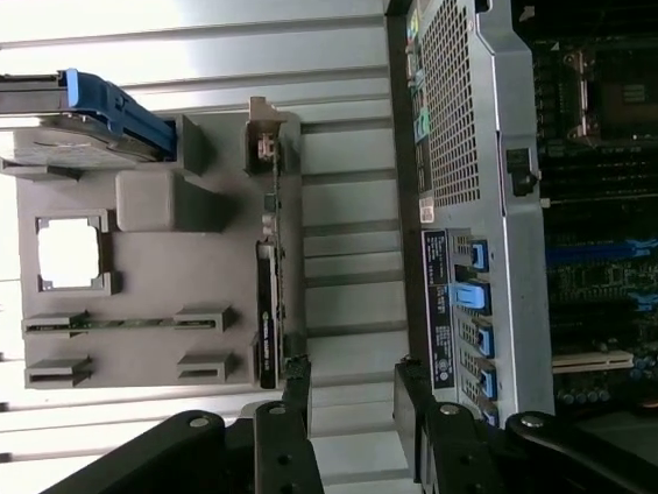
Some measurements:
- the spot at pixel column 176, row 261 depth: 35.2 cm.
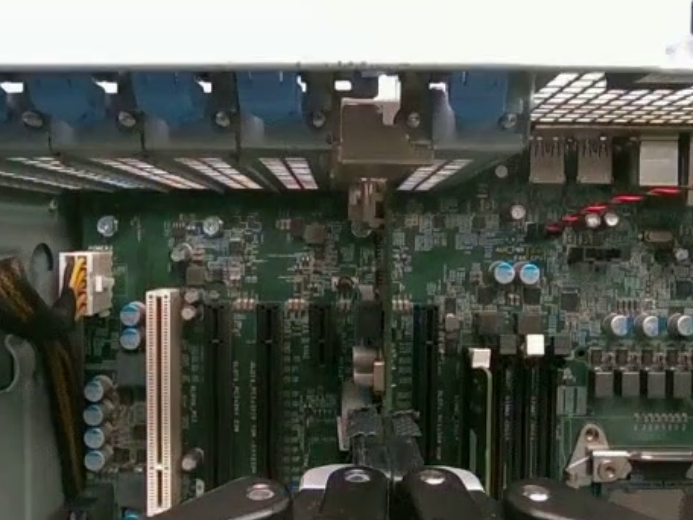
- the spot at pixel column 576, row 163 depth: 22.4 cm.
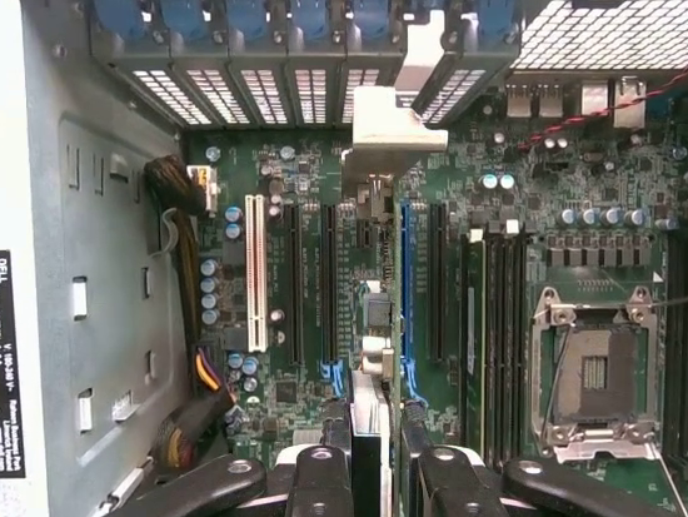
- the spot at pixel column 556, row 478 depth: 9.9 cm.
